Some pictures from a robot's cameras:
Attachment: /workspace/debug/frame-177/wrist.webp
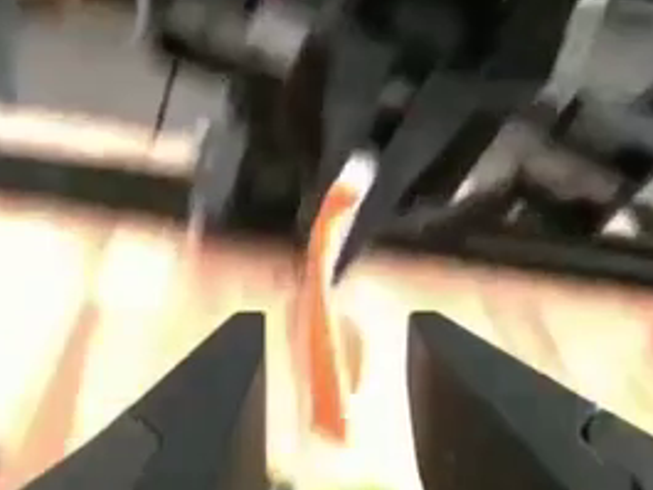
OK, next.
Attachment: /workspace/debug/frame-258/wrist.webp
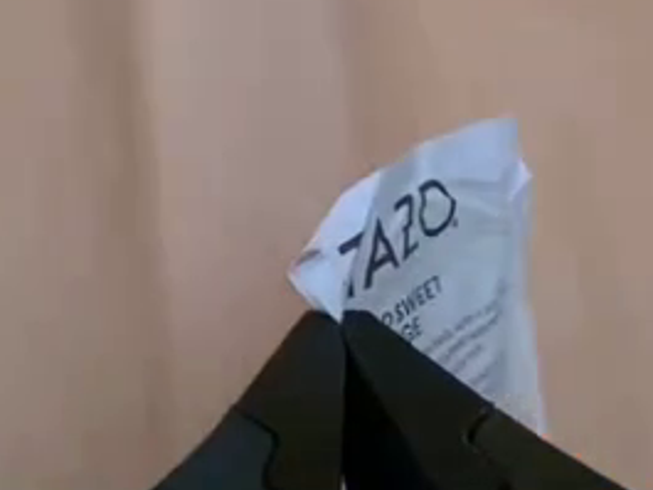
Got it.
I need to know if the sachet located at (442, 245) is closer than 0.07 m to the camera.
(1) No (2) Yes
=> (1) No
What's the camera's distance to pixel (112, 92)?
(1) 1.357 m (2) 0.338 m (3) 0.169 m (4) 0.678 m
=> (3) 0.169 m
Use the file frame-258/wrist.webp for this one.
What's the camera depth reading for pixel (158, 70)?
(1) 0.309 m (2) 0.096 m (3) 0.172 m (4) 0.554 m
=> (3) 0.172 m
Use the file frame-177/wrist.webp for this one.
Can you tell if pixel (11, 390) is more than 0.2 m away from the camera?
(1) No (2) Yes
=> (2) Yes
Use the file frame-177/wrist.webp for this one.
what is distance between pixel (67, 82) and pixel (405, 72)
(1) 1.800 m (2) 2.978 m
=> (2) 2.978 m
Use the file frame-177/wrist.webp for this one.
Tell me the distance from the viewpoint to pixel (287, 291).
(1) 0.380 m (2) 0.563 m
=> (2) 0.563 m
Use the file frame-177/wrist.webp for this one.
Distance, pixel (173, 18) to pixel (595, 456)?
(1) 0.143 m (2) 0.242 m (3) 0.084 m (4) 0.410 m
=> (2) 0.242 m
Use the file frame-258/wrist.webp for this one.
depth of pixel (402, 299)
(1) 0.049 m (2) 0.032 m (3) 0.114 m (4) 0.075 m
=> (3) 0.114 m
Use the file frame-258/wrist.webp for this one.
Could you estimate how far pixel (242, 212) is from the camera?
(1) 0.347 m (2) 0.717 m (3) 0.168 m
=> (3) 0.168 m
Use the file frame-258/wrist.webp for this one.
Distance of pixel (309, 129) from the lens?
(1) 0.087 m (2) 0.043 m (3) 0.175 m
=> (3) 0.175 m
